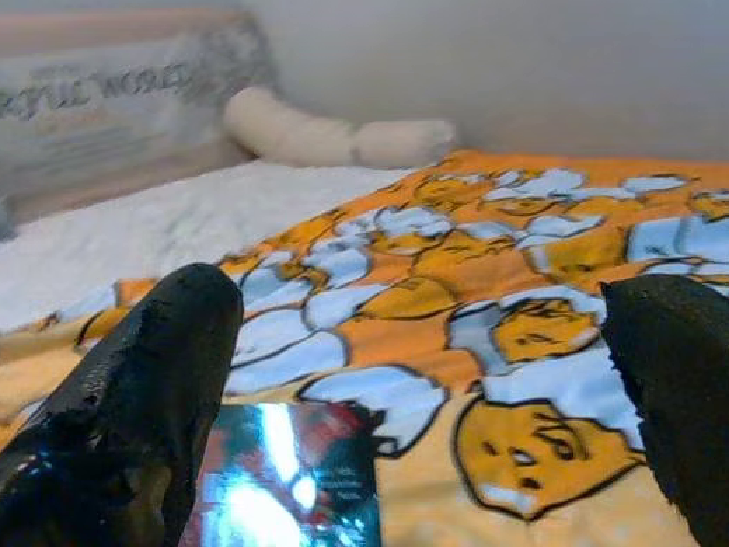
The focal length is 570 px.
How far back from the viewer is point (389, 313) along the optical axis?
2.132 ft

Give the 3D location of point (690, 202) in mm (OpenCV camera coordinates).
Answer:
(516, -112, 875)

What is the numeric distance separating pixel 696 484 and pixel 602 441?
1.223ft

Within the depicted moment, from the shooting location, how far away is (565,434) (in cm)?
42.8

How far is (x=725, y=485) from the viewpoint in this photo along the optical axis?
0.071 m

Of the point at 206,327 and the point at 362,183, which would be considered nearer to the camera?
the point at 206,327

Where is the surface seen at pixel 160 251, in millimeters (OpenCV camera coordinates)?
(-368, -40, 1044)

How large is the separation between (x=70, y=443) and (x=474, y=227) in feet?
2.823

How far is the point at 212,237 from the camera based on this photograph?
1084 mm

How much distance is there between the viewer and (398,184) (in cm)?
119.8

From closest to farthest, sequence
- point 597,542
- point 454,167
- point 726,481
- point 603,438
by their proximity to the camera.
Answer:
point 726,481
point 597,542
point 603,438
point 454,167

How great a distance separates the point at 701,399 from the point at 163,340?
7.2 cm

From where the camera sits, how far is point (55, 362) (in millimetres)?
646

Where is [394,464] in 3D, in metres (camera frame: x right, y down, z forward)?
(0.022, 0.139, 0.420)

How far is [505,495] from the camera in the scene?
0.382 m

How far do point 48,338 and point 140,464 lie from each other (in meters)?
0.703

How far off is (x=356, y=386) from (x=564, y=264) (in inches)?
13.54

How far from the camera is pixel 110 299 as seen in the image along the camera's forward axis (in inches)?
29.58

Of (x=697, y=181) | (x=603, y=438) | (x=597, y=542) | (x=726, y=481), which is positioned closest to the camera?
(x=726, y=481)

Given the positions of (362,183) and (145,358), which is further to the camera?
(362,183)

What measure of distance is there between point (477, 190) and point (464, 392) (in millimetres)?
670

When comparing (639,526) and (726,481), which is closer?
(726,481)

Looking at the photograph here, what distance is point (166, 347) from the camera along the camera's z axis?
0.253 ft
